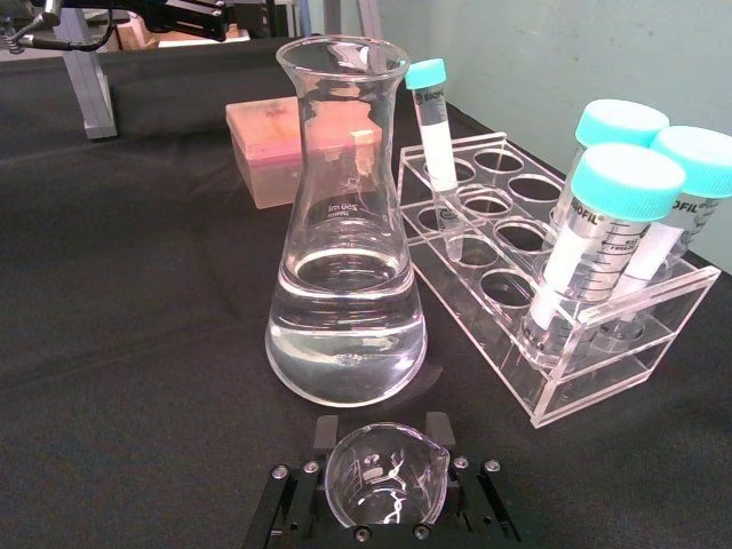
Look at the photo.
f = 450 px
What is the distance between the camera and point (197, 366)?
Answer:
23.4 cm.
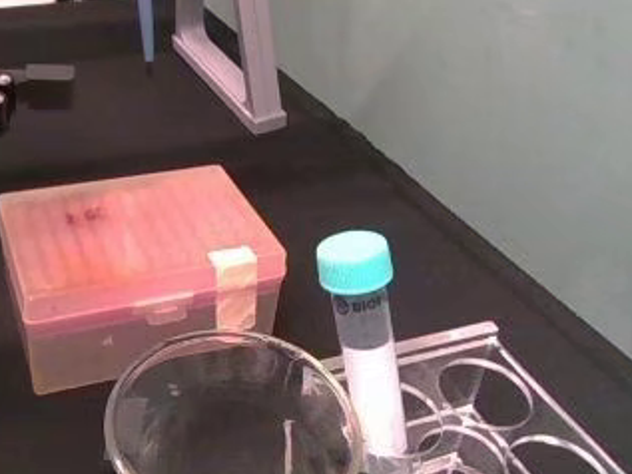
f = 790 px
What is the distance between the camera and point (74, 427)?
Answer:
31.8 cm.
